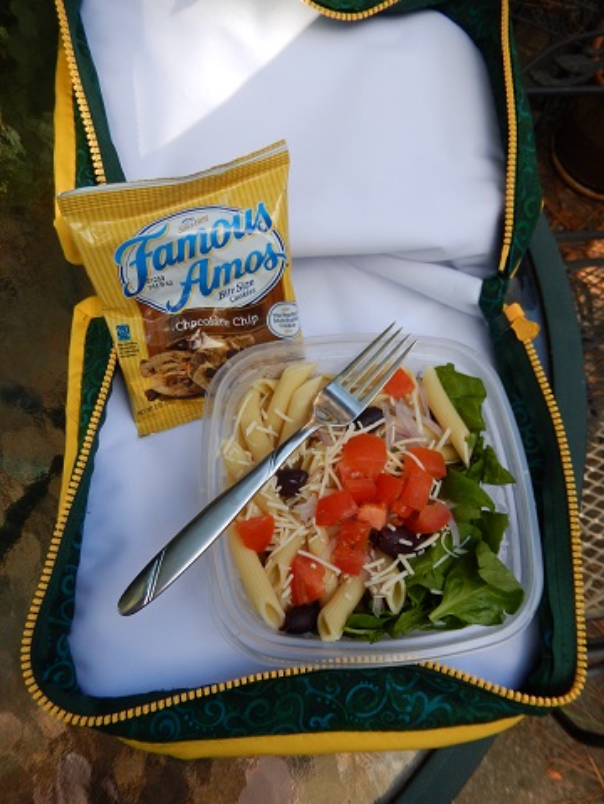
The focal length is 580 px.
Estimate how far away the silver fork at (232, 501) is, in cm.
27.4
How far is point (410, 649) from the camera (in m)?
0.273
